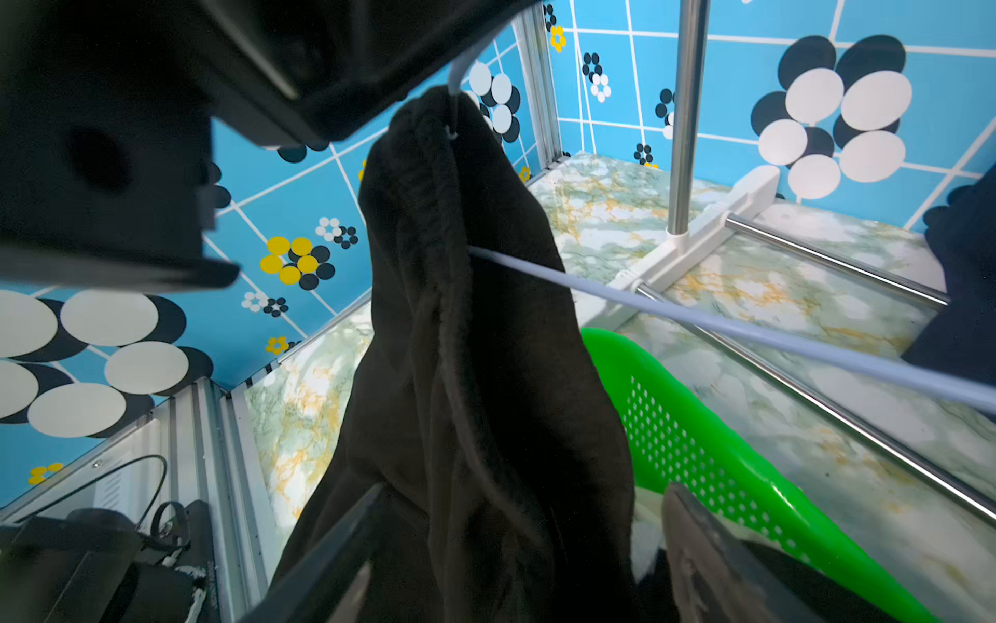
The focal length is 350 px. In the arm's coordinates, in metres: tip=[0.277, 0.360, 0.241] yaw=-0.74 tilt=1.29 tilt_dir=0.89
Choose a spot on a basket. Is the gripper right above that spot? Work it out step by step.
Basket: pixel (686, 448)
Where the gripper would land: below the picture
Offset right in the picture ≈ 0.088 m
Offset up in the picture ≈ 0.079 m
Picture right, in the arm's axes = (cos(yaw), sin(yaw)) = (cos(-0.74), sin(-0.74)) = (0.738, -0.674)
Picture up, in the arm's axes = (-sin(yaw), cos(yaw)) = (0.674, 0.738)
Move = offset right · picture right + offset up · picture up = 0.088 · (0.738, -0.674) + 0.079 · (0.674, 0.738) = (0.118, -0.001) m
New position = tip + move = (0.277, 0.360) + (0.118, -0.001) = (0.395, 0.359) m
Distance to move = √(0.118² + (-0.001)²) = 0.118 m
Lined up (within 0.02 m)? 0.118 ≥ 0.02, so no
